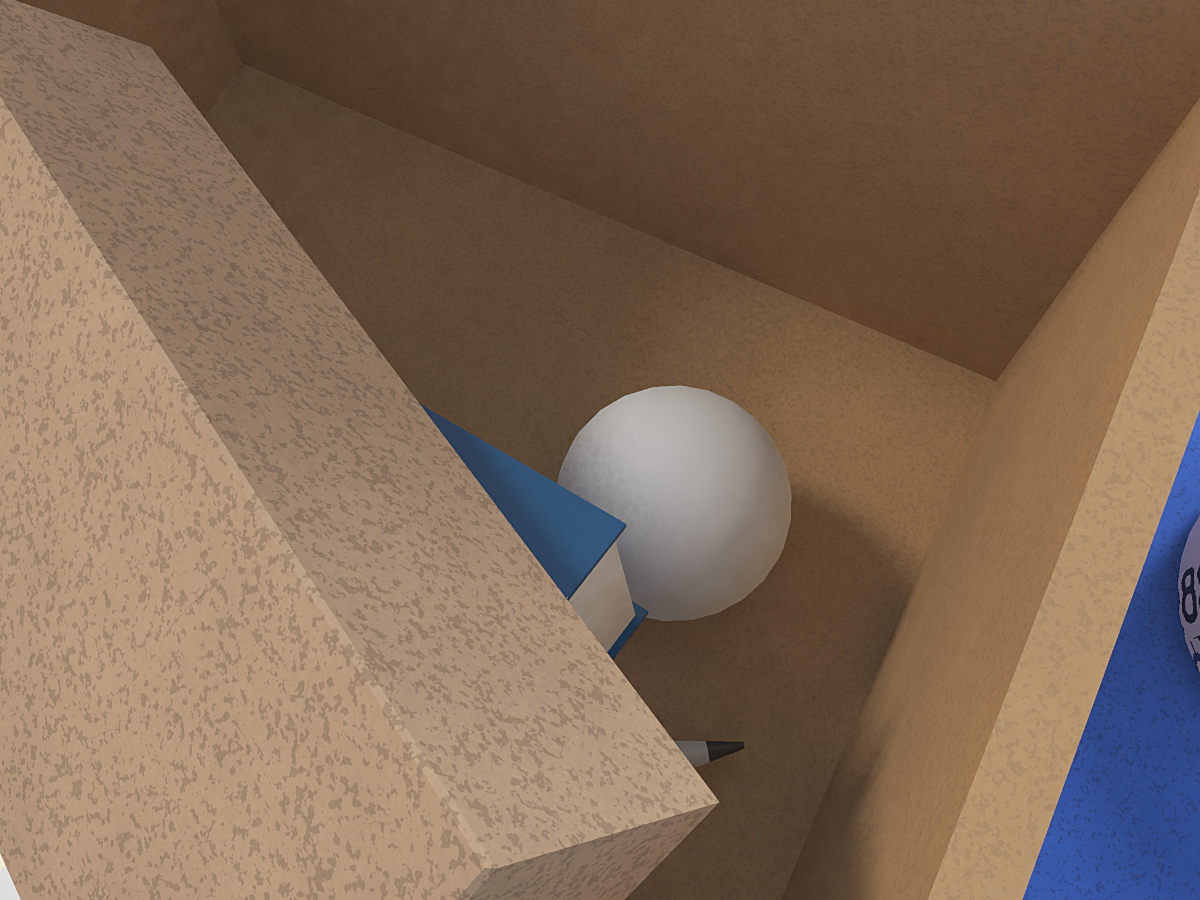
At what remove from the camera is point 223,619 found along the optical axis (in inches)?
7.05

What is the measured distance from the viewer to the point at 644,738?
19.0cm

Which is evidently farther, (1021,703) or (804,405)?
(804,405)

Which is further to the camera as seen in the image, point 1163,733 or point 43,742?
point 1163,733

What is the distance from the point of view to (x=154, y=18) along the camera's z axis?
358mm

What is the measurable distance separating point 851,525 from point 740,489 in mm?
66

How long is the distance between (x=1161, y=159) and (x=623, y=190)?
0.503 feet

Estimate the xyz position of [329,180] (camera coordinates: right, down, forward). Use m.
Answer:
(-0.078, -0.078, 0.396)

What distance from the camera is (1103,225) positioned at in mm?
290

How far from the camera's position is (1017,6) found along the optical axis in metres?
0.24

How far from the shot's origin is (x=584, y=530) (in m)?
0.23

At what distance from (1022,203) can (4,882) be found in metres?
0.23

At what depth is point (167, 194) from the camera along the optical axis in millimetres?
229

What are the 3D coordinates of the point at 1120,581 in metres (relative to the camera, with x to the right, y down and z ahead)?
(0.071, 0.018, 0.186)

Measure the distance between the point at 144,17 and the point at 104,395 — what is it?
19.4 cm

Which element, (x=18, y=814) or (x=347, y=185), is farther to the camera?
(x=347, y=185)

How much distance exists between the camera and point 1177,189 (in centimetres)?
22.4
